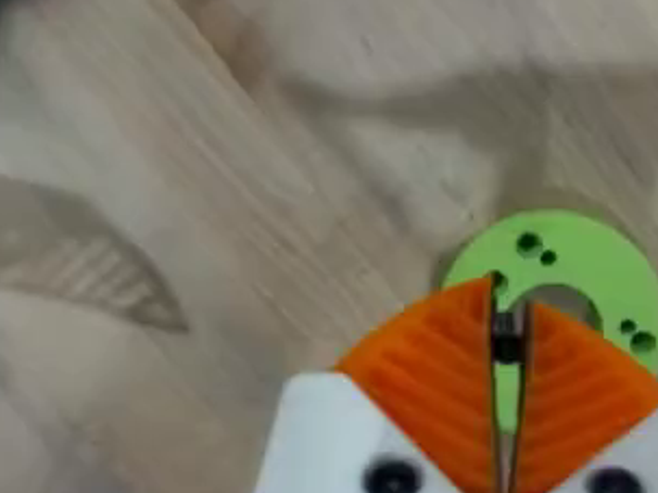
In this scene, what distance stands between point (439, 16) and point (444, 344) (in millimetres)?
168

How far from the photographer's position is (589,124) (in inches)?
11.60

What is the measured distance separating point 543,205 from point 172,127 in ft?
0.48

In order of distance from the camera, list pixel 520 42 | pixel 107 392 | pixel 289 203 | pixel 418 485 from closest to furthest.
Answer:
pixel 418 485 < pixel 520 42 < pixel 289 203 < pixel 107 392

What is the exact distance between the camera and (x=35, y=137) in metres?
0.33

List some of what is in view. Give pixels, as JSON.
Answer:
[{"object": "small dark screw", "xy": [507, 342]}]

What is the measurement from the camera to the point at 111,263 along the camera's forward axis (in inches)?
13.20

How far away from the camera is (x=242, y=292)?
0.33m

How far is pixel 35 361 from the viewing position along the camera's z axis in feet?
1.14

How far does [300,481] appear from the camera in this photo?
13.8cm

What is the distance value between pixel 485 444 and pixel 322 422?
31 millimetres

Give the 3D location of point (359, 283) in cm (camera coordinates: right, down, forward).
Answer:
(1.2, 1.5, 31.9)

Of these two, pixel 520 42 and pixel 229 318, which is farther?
pixel 229 318

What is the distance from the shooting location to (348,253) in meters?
0.32

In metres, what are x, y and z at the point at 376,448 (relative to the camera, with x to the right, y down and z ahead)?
(0.009, 0.036, 0.143)

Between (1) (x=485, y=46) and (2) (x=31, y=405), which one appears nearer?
(1) (x=485, y=46)

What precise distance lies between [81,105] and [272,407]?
0.14 meters

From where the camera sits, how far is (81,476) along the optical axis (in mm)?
350
